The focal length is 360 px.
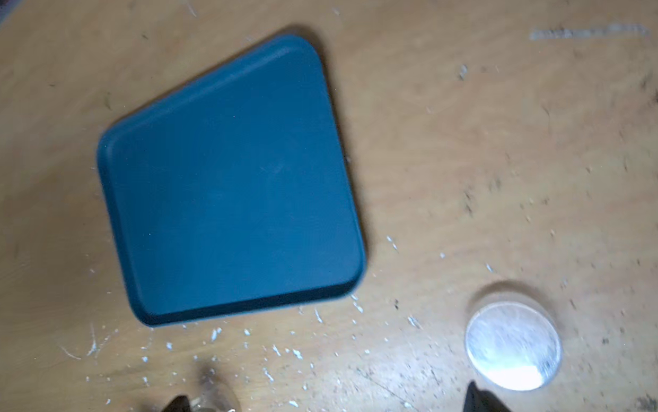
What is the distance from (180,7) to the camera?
1.208ft

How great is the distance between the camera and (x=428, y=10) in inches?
10.78

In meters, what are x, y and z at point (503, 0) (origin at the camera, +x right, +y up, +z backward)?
(0.122, 0.135, -0.254)

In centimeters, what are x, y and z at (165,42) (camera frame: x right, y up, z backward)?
(-17.5, 16.2, -38.0)

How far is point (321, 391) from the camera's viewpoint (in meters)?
0.34

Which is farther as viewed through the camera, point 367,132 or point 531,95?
point 367,132

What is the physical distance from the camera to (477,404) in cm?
8.2

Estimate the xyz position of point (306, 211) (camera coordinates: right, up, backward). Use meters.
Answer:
(-0.021, -0.005, -0.326)

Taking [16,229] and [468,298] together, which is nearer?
[468,298]

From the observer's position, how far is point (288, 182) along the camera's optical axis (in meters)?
0.33

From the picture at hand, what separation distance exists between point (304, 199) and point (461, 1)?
190 millimetres

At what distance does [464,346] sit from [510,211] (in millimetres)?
106

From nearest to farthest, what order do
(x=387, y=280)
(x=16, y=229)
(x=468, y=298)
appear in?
1. (x=468, y=298)
2. (x=387, y=280)
3. (x=16, y=229)

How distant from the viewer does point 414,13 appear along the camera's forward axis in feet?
0.91

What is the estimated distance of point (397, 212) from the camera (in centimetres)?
29.6

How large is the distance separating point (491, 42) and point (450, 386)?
0.25 meters

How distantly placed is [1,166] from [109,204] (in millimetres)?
258

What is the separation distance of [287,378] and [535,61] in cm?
33.1

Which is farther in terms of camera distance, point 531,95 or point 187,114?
point 187,114

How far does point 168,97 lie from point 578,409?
0.44 m

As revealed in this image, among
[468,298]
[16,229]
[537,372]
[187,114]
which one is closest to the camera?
[537,372]

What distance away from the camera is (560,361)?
24.5 centimetres

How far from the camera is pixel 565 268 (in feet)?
0.83
